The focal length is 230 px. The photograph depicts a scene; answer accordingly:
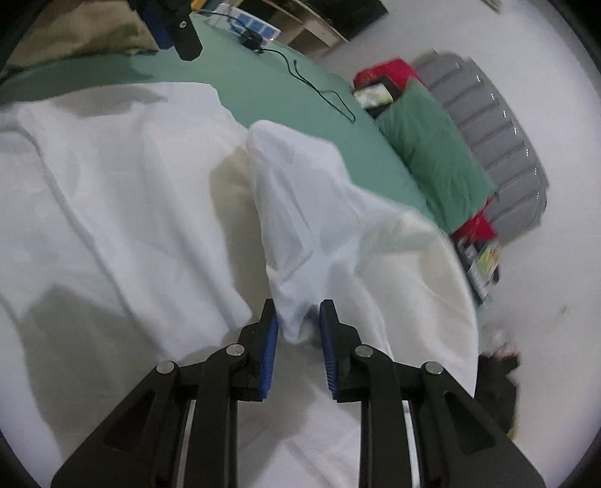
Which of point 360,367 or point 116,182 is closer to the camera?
point 360,367

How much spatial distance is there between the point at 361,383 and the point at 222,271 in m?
0.098

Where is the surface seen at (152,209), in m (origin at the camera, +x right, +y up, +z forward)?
(-0.089, 0.024, 0.116)

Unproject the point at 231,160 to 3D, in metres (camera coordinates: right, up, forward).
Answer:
(-0.057, 0.073, 0.174)

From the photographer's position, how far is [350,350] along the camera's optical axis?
0.261 feet

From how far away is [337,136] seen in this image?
16.09 inches

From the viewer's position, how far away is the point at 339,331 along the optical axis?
93 mm

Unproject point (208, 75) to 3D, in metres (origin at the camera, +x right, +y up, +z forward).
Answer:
(-0.124, 0.235, 0.228)

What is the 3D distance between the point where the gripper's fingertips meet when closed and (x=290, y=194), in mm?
74

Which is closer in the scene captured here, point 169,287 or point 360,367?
point 360,367

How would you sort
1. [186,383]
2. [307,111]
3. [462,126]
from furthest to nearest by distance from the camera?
[462,126] → [307,111] → [186,383]

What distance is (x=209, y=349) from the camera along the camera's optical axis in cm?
10.9

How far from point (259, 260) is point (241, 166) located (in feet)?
0.271

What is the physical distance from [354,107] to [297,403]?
2.907 ft

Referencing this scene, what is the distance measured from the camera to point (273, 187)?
140mm

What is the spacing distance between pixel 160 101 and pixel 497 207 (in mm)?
1829

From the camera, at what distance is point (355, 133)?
518mm

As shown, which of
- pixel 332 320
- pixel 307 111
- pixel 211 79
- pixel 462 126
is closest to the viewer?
pixel 332 320

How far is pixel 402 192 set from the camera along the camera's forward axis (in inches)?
21.65

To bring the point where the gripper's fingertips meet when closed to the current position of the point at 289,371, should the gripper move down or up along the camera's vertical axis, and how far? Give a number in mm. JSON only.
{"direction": "down", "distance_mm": 37}

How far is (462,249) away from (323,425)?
3.783 feet

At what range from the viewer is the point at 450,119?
792 millimetres

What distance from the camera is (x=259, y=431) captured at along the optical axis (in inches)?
3.94

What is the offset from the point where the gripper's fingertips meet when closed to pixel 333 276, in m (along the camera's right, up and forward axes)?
(0.022, 0.018, 0.032)

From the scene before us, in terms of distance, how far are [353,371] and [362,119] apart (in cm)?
82.0

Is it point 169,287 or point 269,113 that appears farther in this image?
point 269,113

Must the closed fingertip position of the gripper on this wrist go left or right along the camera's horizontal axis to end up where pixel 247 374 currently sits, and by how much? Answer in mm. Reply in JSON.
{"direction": "left", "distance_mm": 19}
